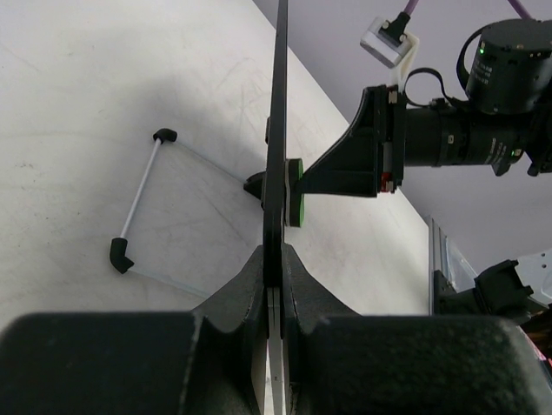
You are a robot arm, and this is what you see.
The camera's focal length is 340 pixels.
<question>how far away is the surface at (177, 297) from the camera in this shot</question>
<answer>26.5 cm</answer>
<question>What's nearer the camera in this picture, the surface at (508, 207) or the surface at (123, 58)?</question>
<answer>the surface at (123, 58)</answer>
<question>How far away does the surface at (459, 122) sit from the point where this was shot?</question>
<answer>29.9 cm</answer>
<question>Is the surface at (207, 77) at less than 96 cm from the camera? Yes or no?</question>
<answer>yes</answer>
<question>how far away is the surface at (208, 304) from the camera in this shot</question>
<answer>8.3 cm</answer>
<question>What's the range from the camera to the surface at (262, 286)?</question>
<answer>9.7 cm</answer>
